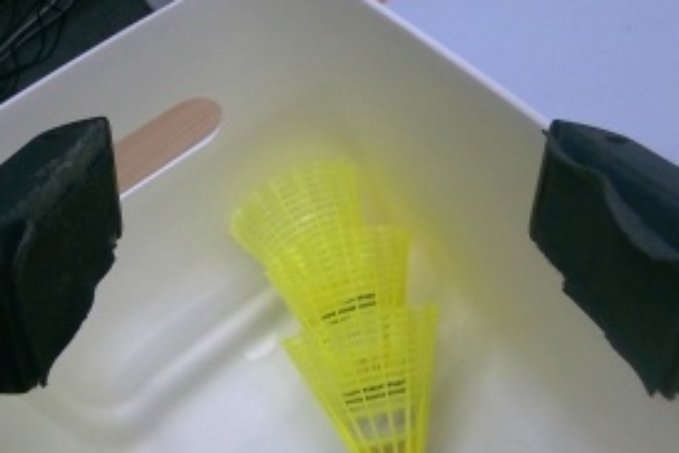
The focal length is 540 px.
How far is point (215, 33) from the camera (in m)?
0.191
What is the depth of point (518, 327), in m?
0.213
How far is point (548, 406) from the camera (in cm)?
21.4
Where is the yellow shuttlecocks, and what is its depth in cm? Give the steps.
Location: (349, 332)
Endpoints: (286, 350), (409, 296)
Apparent span = sqrt((409 - 286)^2 + (350 - 296)^2) = 134 px
Real span: about 5.5 cm
Distance = focal length * real span / apparent span = 540 * 5.5 / 134 = 22.2 cm
